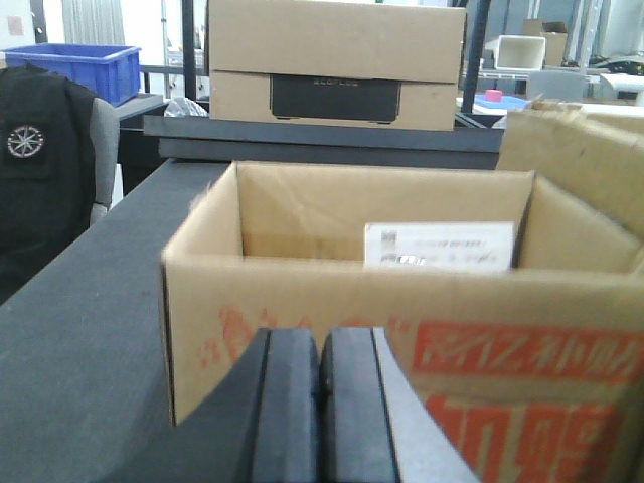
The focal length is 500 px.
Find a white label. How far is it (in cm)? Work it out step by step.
Location: (439, 248)
Opposite edges: (364, 246), (514, 246)
Span in pixels = 514 - 364 = 150 px
True span: about 10.2 cm
Distance = focal length * true span / span in pixels = 500 * 10.2 / 150 = 34.0 cm
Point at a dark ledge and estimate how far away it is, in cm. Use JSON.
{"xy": [322, 141], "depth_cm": 93.8}
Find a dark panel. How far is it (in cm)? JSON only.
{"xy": [336, 99], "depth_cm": 95.2}
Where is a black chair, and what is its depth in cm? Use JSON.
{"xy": [45, 152], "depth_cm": 109.6}
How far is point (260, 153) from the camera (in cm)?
94.1
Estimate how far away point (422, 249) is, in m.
0.333
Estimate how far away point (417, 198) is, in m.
0.333
